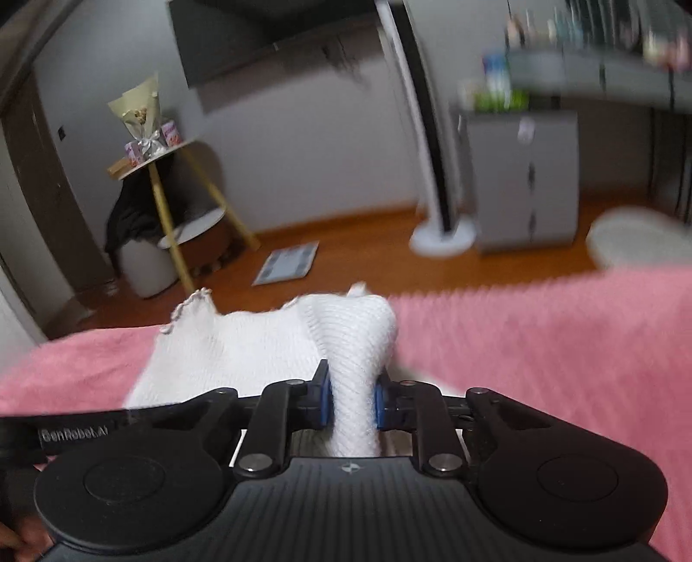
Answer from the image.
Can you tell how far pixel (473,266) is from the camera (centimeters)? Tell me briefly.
Depth: 109 centimetres.
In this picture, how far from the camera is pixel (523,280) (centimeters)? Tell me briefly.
About 97 centimetres from the camera.
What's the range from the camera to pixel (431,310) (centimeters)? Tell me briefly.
Somewhere near 26 centimetres.
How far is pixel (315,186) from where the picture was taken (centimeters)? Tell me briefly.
Pixel (315,186) sits about 151 centimetres away.
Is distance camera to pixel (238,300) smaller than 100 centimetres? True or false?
false
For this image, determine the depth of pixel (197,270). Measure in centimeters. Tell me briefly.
161 centimetres, roughly.
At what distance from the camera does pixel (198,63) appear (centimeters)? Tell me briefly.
Estimated at 106 centimetres.
